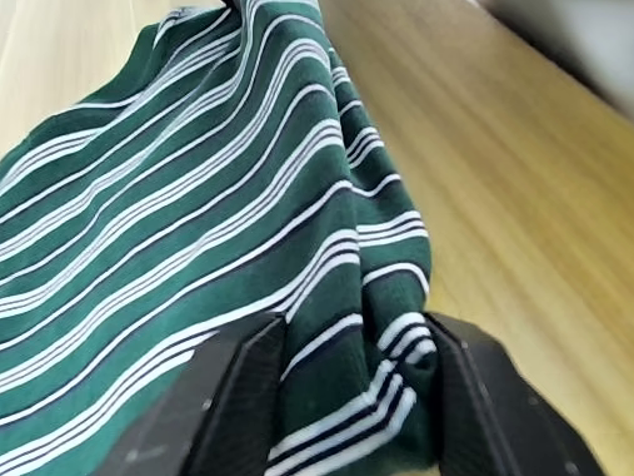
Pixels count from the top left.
The actual distance between point <168, 48> and point <258, 447> is close to 22 cm.
From the camera's viewpoint, the farther of point <156, 108> and point <15, 148> is point <15, 148>.
The distance from the camera to point <248, 271> is 12 cm.
From the viewpoint of this photo, point <492, 340> is 7 cm away.
From the camera's viewpoint, the closer of point <168, 48> and point <258, 447> is point <258, 447>.
